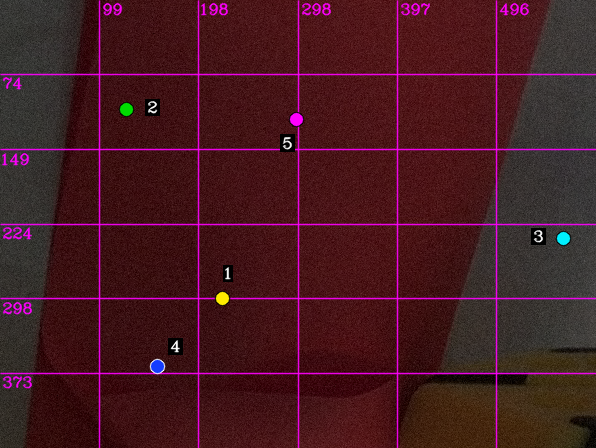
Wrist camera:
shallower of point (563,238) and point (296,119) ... Point (296,119).
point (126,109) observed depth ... 0.082 meters.
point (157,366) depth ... 0.091 meters.
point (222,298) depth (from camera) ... 0.097 meters.
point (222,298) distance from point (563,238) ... 0.122 meters.
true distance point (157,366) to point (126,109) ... 0.035 meters.
